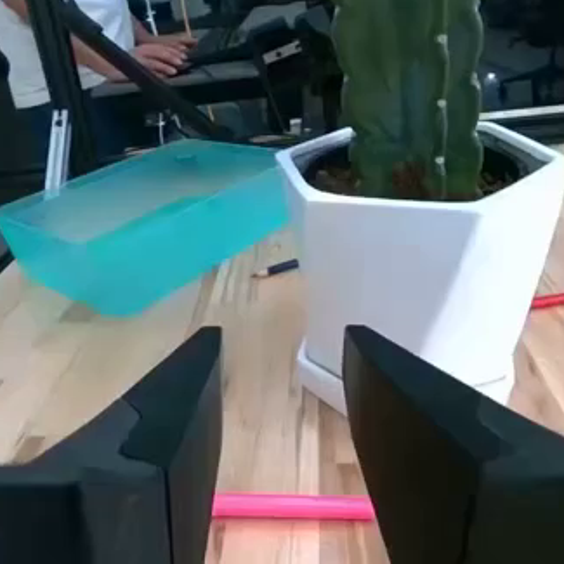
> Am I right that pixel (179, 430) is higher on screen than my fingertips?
No.
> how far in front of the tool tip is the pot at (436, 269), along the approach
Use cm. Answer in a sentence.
The along-axis distance from the fingertips to the pot at (436, 269) works out to 13.1 cm.
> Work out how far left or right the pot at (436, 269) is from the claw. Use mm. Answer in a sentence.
The lateral shift required before the jaws line up with the pot at (436, 269) is 77 mm right.
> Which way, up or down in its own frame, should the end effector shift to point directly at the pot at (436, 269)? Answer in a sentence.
For pointing at the pot at (436, 269), the required vertical shift in the gripper's frame is down.
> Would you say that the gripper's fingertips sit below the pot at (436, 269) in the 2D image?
Yes.
